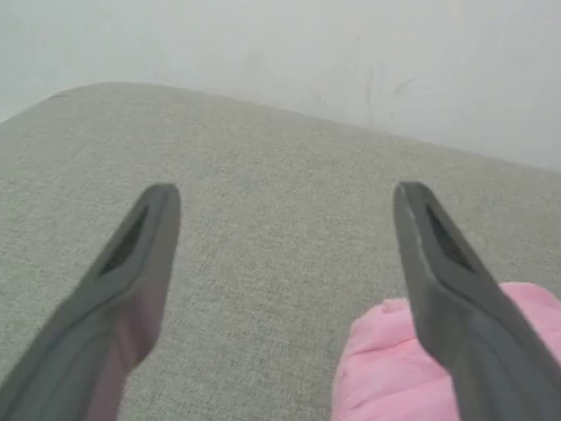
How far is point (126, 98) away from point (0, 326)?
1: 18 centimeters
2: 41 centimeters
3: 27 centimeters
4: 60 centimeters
3
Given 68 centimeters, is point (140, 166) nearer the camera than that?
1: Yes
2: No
1
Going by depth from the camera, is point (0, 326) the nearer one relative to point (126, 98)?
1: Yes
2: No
1
